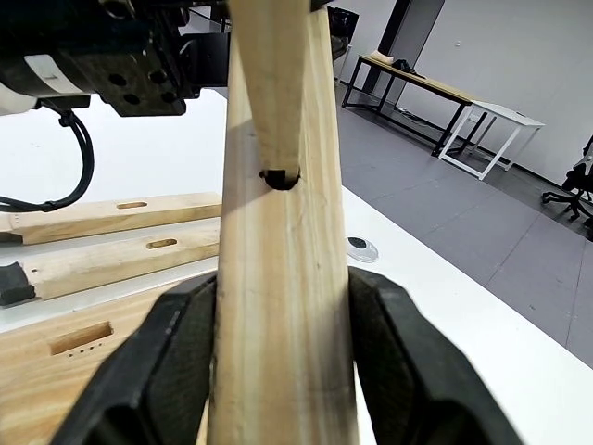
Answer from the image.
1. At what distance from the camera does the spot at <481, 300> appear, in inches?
14.7
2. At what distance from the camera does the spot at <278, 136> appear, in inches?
2.8
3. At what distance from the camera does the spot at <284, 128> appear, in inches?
2.7
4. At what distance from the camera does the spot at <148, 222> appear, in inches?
12.6
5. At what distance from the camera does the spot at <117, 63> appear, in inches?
5.0
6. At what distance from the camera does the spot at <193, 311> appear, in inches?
2.8
